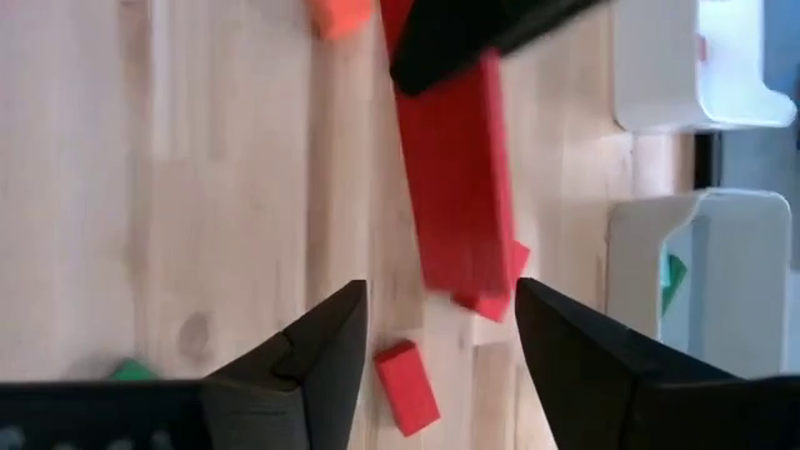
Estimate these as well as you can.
What's the planar correction from the current tool axis to the red block at pixel (398,361), in metres? Reply in plain English.
To center the red block at pixel (398,361) on the tool axis, the gripper moves 0.018 m left and 0.132 m down.
From the tips of the fingers, how far forward along the approach axis is the red block at pixel (398,361), in metres? Reply in plain English.
The forward distance from the fingertips along the approach axis to the red block at pixel (398,361) is 0.135 m.
